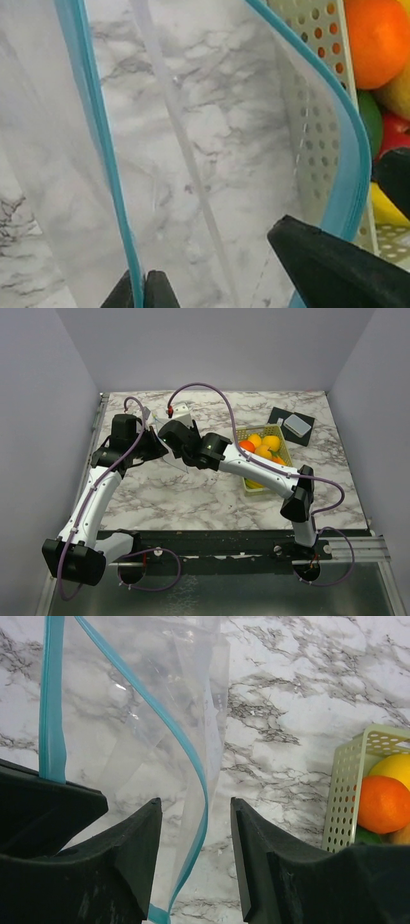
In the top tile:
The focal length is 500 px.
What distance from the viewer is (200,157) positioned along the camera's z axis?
417mm

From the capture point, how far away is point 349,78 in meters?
0.396

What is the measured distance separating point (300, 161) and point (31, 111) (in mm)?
246

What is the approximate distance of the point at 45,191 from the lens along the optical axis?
341mm

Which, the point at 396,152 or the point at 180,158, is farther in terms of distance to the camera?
the point at 180,158

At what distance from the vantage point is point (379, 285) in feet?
0.376

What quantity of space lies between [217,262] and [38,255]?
6.15 inches

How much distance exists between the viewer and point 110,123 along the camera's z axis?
0.372 meters

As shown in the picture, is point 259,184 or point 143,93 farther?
point 259,184

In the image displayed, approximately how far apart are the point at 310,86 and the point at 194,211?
0.153 meters

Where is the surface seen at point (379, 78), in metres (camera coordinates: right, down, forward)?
(0.137, -0.058, 0.414)

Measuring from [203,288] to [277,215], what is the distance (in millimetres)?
101

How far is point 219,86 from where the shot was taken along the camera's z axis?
42.9cm

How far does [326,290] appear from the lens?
0.435 ft

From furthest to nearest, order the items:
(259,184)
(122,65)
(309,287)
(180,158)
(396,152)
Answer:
1. (259,184)
2. (180,158)
3. (122,65)
4. (396,152)
5. (309,287)

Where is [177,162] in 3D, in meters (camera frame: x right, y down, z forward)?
(-0.023, 0.008, 0.404)

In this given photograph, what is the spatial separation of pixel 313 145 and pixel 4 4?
275 mm

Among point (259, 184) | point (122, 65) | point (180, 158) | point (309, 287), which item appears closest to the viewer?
point (309, 287)

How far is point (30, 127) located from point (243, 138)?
185mm

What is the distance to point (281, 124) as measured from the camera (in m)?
0.468

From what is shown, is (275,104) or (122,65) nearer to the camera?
(122,65)

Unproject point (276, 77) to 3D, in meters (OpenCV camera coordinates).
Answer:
(0.063, -0.067, 0.466)

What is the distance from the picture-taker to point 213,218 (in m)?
0.424
